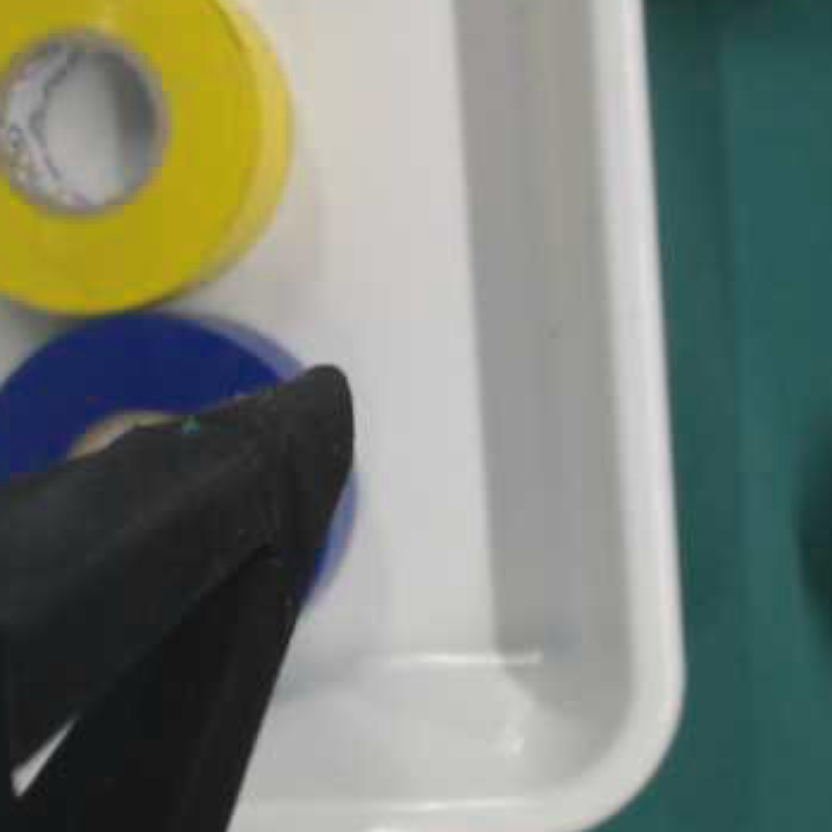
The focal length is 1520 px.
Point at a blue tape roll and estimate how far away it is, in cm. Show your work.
Pixel: (134, 363)
Endpoints: (96, 320), (130, 411)
Size in pixels = √((130 − 96)² + (411 − 320)²) = 97 px
True size ≈ 2.0 cm
Depth = focal length × true size ÷ size in pixels = 1520 × 2.0 ÷ 97 = 31.3 cm
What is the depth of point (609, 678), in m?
0.284
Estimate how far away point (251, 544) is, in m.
0.140
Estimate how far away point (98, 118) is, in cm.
31.5
